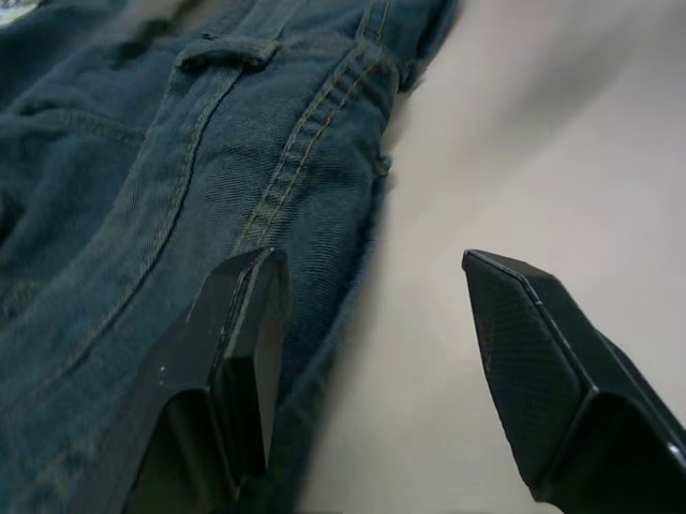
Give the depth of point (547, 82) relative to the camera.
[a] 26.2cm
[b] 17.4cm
b
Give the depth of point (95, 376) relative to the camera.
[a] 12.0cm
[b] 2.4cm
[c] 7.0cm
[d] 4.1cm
a
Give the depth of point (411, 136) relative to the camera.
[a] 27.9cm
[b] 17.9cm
b
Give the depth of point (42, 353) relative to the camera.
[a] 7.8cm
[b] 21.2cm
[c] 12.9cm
c
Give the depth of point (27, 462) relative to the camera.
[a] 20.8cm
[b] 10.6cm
b
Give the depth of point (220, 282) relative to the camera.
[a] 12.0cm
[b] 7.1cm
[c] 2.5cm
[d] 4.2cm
b
